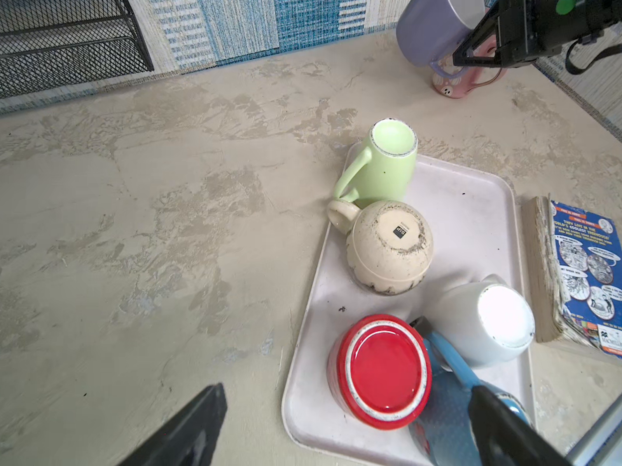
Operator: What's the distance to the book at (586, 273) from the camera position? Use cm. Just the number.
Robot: 34.5
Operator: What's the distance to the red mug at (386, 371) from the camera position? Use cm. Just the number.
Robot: 21.7
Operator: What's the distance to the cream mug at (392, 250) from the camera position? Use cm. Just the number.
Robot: 25.9
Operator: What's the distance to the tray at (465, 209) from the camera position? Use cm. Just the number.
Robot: 40.2
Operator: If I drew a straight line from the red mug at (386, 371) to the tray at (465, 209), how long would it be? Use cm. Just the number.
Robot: 27.4
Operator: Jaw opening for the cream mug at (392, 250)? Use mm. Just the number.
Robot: 92
